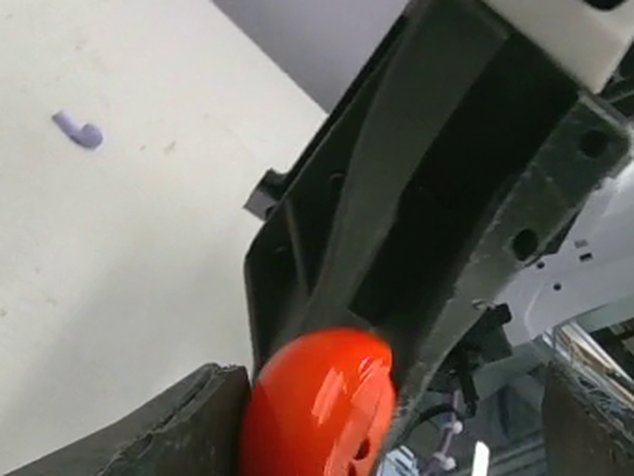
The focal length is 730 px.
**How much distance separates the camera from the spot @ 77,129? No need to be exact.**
~0.51 meters

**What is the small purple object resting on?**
The small purple object is resting on a white surface.

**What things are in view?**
A shiny red-orange object, black mechanical parts, a small purple piece, and a pale surface.

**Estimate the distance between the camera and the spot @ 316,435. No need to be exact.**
~0.14 meters

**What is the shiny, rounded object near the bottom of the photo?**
It is a smooth red-orange object with small dark holes in it, but its exact identity is unclear.

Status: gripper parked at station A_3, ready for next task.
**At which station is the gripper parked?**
Station A_3

